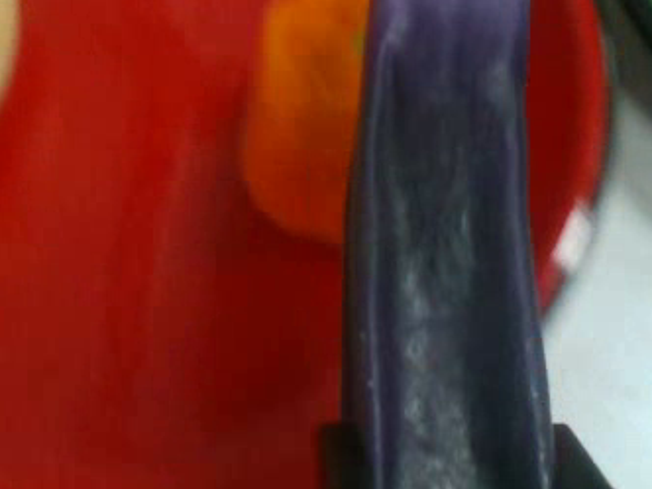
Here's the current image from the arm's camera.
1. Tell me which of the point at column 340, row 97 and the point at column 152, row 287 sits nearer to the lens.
It looks like the point at column 340, row 97 is nearer.
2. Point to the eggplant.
column 442, row 258
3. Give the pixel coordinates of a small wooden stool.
The camera can't see the small wooden stool from here.
